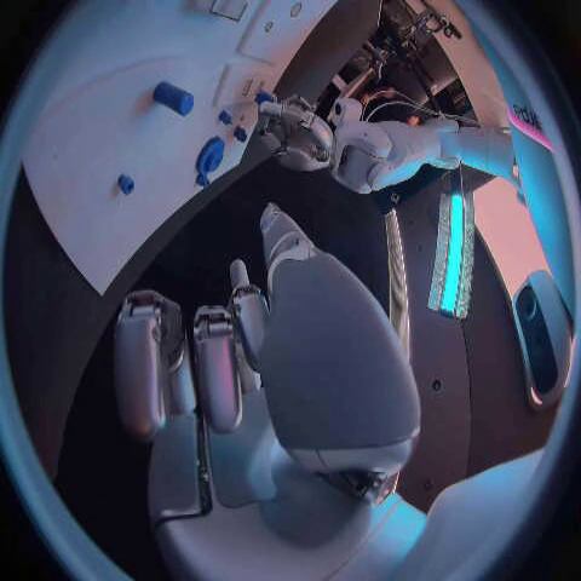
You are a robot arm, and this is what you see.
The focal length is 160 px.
[INFO] shallower of the point at 243,167 and the point at 414,276: The point at 243,167
[INFO] spatial distance the point at 373,266 to the point at 190,197: 176 centimeters
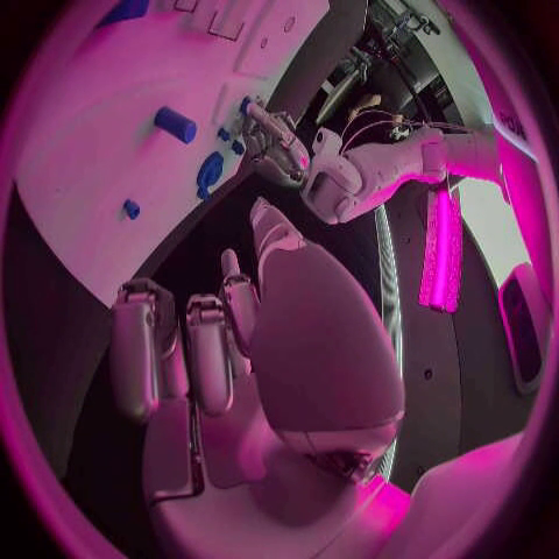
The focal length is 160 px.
[INFO] shallower of the point at 236,165 and the point at 381,299: The point at 236,165
[INFO] spatial distance the point at 211,124 to the point at 188,186: 9 centimeters
